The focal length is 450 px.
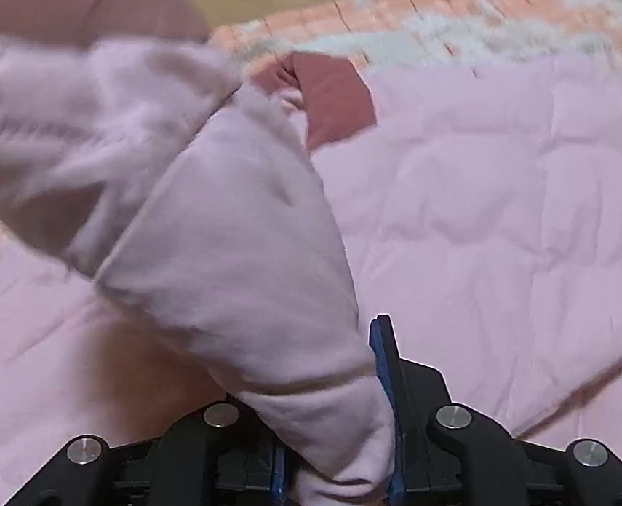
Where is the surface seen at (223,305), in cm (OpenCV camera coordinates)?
(-1.2, 0.8, 6.3)

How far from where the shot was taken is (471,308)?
6.59 inches

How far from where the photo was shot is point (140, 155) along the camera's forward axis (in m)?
0.057

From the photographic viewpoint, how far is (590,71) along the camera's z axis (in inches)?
9.47

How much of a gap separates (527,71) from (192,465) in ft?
0.947

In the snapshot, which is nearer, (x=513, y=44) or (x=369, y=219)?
(x=369, y=219)

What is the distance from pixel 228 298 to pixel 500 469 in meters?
0.051

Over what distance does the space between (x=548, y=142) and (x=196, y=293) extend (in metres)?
0.217

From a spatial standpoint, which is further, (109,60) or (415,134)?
(415,134)

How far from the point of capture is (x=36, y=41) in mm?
55

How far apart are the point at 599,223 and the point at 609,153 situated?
0.052 m

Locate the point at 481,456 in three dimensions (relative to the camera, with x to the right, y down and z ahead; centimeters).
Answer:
(2.8, 3.5, 6.6)

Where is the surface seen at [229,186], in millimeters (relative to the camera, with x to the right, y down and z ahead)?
(-12, -10, 66)

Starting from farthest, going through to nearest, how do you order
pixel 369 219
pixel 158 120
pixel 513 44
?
pixel 513 44 → pixel 369 219 → pixel 158 120

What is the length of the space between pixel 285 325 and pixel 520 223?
0.520 ft

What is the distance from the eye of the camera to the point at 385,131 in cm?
24.2

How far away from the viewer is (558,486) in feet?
0.202

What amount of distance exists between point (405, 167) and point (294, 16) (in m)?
0.340

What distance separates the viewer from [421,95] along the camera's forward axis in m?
0.302

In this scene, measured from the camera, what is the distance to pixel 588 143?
0.206 metres

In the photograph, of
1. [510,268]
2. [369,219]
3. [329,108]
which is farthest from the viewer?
[329,108]

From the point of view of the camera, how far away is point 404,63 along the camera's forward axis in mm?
377

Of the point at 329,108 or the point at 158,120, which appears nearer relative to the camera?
the point at 158,120
